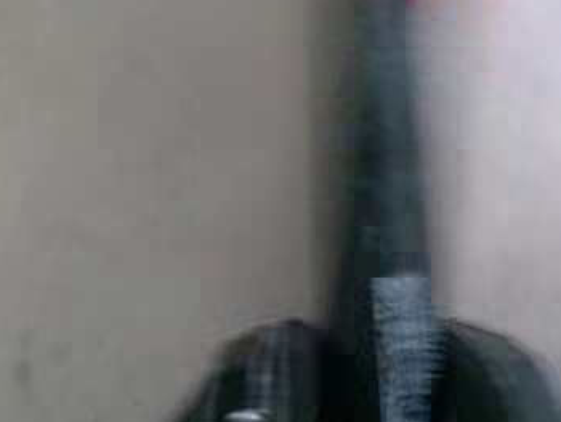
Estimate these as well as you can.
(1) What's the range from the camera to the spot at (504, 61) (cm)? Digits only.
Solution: 12
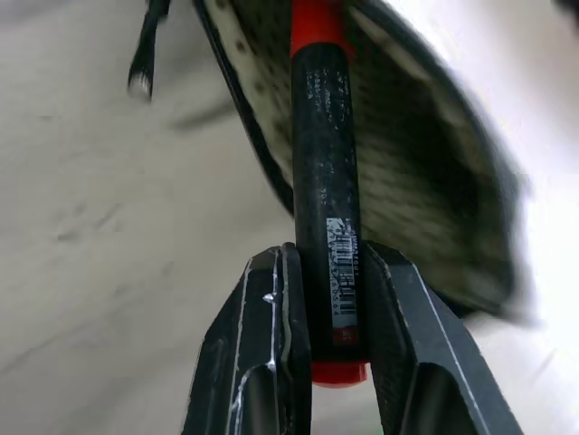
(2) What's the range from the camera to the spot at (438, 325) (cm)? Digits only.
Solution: 6
